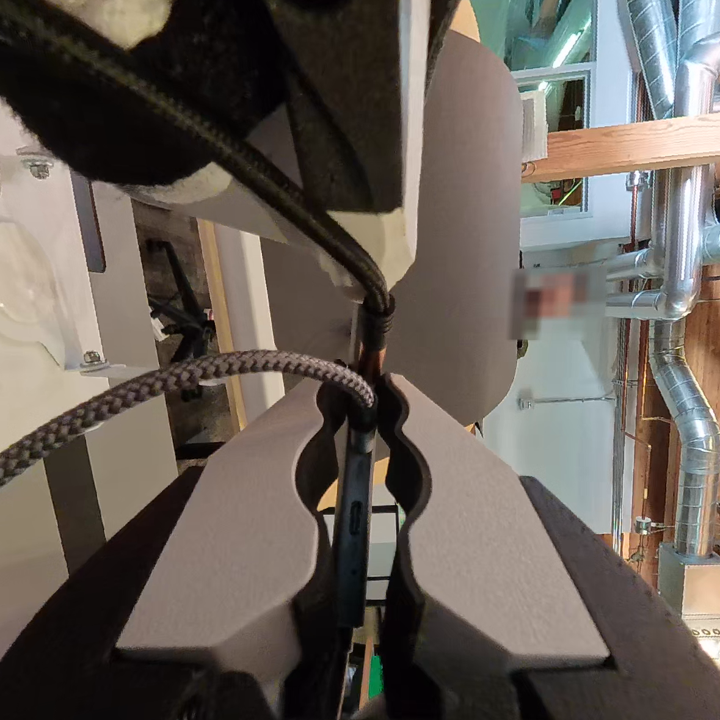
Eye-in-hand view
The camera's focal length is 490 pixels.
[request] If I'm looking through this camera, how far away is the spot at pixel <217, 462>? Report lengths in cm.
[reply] 9 cm
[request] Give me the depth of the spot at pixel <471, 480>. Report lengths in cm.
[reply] 9 cm
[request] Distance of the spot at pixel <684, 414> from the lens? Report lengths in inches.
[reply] 120 in
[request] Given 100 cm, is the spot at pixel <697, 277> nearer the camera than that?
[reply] no
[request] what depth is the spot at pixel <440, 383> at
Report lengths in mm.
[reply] 400 mm
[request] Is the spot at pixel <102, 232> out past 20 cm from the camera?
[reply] yes
